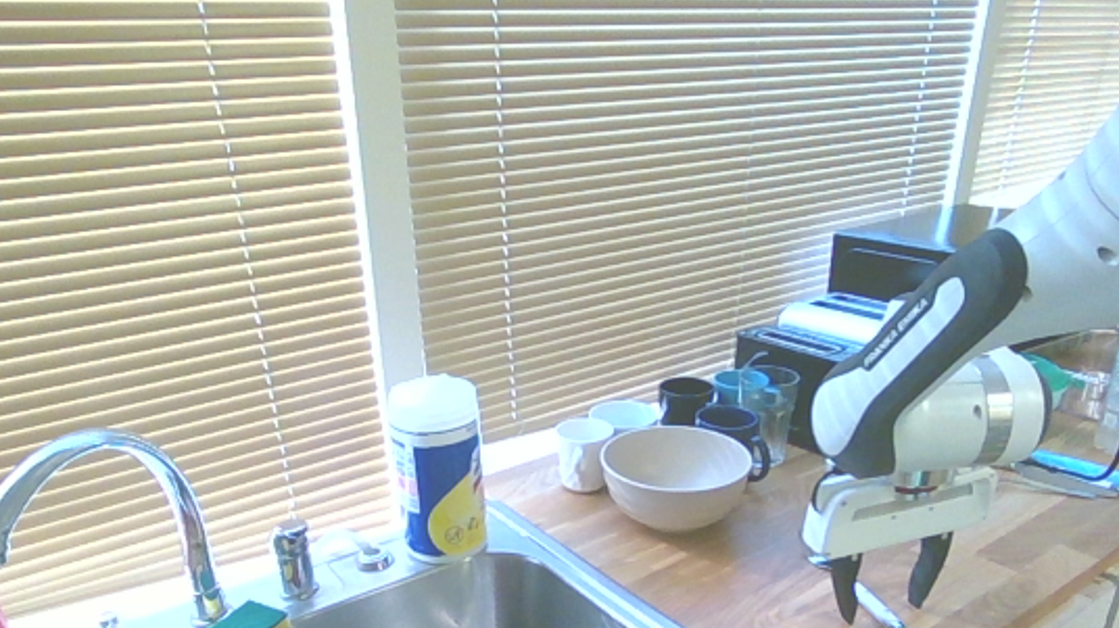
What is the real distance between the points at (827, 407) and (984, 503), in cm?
28.8
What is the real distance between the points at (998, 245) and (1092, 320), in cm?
7.0
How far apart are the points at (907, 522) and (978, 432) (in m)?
0.194
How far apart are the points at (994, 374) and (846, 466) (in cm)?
13.1
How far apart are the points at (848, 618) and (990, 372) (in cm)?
31.9
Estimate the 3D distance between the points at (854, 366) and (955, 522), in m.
0.297
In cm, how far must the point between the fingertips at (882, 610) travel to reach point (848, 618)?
5.0
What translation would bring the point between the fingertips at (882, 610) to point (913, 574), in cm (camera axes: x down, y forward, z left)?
-3.8, 0.2, -3.4
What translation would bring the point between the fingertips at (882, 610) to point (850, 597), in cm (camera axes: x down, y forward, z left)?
-2.0, -3.6, 5.0
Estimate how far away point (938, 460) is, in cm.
65.7
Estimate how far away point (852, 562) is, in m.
0.825
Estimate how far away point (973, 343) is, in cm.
53.9
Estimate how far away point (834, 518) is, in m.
0.786
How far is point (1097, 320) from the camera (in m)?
0.498
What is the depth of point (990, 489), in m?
0.818
